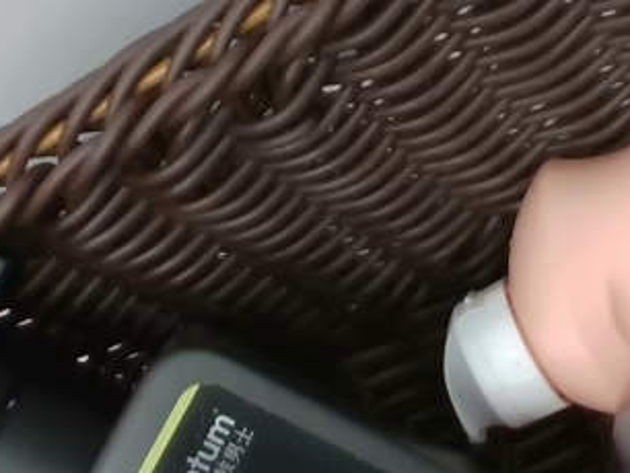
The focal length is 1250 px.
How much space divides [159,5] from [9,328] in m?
0.085

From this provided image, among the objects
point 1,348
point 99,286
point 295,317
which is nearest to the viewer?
point 1,348

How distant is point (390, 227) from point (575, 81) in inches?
1.91

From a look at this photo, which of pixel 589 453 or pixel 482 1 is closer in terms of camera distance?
pixel 482 1

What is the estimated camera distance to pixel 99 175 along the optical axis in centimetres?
21.2

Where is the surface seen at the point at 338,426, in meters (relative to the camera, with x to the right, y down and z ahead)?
(0.004, 0.033, 0.214)

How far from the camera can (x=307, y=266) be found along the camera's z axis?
256 millimetres

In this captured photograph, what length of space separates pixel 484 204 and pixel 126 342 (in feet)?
0.258

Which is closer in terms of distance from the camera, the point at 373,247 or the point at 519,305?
the point at 519,305

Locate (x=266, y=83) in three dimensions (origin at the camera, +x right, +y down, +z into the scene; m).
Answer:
(-0.008, -0.025, 0.207)

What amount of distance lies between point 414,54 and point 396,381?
8.7 centimetres

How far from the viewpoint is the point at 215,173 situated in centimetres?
22.2

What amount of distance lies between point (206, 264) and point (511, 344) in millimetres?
61

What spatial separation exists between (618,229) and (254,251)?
0.071m

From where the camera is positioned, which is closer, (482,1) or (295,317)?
(482,1)

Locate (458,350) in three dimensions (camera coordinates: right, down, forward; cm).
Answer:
(2.7, 2.2, 23.8)

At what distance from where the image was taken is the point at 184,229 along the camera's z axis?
235mm

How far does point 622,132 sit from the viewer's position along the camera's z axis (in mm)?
239

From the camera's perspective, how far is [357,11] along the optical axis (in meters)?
0.194

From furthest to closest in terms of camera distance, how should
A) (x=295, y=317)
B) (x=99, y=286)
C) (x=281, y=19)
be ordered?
(x=295, y=317), (x=99, y=286), (x=281, y=19)

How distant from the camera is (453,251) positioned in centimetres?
26.0

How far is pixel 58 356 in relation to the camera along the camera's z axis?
231mm

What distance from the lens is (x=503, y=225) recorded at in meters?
0.256
